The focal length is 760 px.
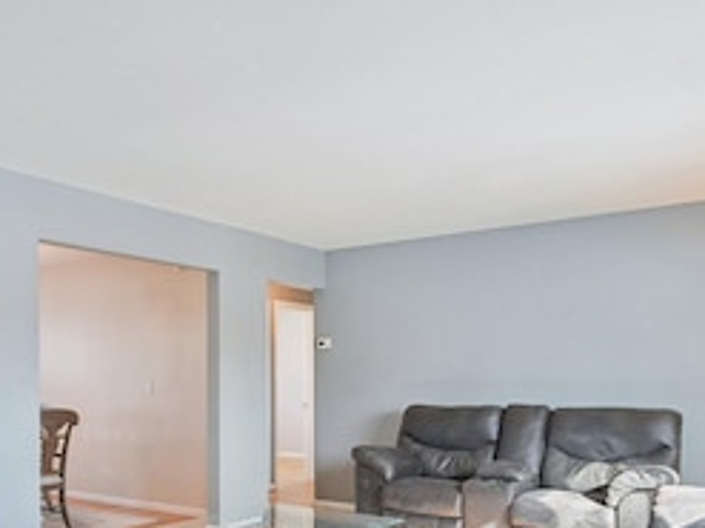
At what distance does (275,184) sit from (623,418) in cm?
271

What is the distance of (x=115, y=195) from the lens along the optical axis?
4623 millimetres

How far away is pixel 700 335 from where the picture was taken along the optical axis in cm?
548

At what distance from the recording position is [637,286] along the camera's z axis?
569cm

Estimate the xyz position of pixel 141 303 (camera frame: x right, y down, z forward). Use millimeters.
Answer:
(-1939, 357, 6749)

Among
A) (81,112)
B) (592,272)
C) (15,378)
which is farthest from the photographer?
(592,272)

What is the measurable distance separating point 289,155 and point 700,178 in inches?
95.0

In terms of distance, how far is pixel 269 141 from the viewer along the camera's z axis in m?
3.84

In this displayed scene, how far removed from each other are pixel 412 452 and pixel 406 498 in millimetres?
566

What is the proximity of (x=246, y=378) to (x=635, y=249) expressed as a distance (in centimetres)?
276

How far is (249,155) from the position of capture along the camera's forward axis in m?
4.04

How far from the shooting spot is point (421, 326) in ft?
21.0

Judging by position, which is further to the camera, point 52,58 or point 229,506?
point 229,506

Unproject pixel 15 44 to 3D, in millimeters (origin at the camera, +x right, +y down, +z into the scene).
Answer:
(-1170, -757, 2597)

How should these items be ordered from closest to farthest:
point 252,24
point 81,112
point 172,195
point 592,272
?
point 252,24 → point 81,112 → point 172,195 → point 592,272

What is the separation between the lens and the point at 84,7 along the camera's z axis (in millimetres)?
2404

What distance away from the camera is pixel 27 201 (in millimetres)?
4056

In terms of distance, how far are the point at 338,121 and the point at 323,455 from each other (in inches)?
151

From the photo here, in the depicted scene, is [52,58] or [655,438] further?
[655,438]

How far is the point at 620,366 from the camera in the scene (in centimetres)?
565

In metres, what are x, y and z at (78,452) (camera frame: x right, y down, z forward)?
(-2.69, 1.83, 6.96)

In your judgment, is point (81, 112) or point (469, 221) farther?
point (469, 221)

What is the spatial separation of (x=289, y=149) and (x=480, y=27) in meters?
1.40
